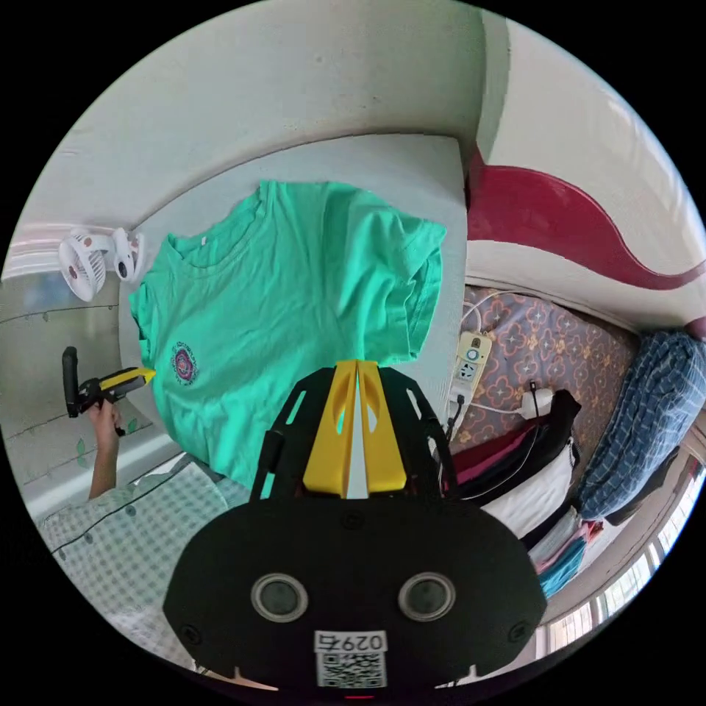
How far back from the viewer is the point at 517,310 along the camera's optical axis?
1.177 feet

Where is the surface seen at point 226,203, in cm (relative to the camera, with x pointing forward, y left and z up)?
(23.5, 20.1, 24.4)

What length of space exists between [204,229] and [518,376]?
69.8 cm

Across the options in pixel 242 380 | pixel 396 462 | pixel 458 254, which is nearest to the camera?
pixel 396 462

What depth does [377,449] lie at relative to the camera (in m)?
0.07

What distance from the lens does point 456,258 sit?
19.0cm

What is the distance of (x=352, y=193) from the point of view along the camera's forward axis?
0.19m

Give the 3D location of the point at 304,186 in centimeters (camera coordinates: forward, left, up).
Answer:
(20.7, 6.3, 22.0)

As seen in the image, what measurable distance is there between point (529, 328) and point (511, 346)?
0.197 feet

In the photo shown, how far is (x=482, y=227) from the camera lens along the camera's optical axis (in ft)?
0.67

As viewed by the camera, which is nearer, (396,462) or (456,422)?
(396,462)

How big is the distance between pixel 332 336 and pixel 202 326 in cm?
21.8

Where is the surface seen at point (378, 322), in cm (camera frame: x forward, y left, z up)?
(20.5, -2.5, 3.5)

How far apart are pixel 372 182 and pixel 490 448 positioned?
1.928ft

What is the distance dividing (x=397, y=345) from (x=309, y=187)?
8.99 inches

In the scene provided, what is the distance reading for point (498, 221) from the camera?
0.588ft

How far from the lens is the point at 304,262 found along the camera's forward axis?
0.714 feet

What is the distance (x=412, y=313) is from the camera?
0.672 feet

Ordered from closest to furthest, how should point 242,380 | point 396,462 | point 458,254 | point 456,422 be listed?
point 396,462 → point 458,254 → point 242,380 → point 456,422

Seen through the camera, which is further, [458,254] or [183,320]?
[183,320]

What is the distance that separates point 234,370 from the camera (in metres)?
0.27

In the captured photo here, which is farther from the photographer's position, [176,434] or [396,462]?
[176,434]

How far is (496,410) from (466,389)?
0.12 metres
